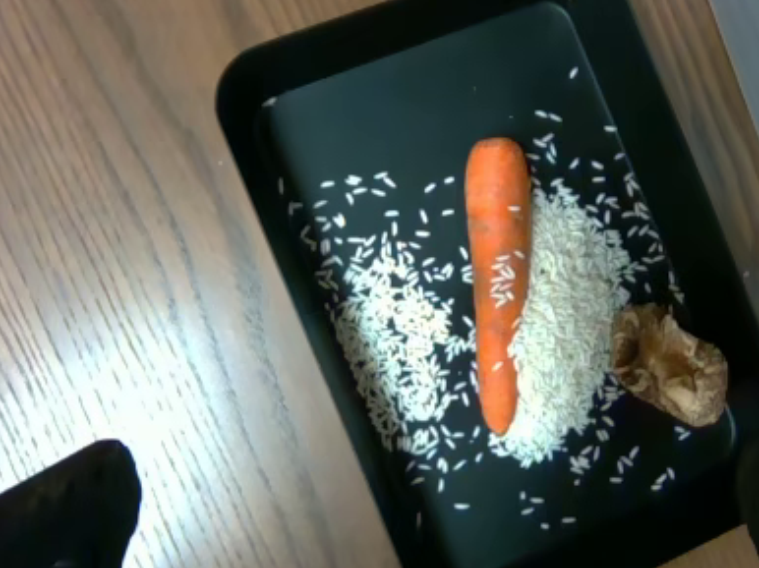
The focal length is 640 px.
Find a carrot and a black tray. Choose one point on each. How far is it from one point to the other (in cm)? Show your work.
Carrot: at (500, 203), depth ≈ 29.0 cm
Black tray: at (364, 97), depth ≈ 30.9 cm
Gap across the image ≈ 8.2 cm
Depth gap = 30.9 - 29.0 = 1.9 cm
Distance = √(gap across the image² + depth gap²) = √(8.2² + 1.9²) = 8.4 cm
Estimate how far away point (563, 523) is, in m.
0.31
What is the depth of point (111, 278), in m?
0.29
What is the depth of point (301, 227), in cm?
30.2
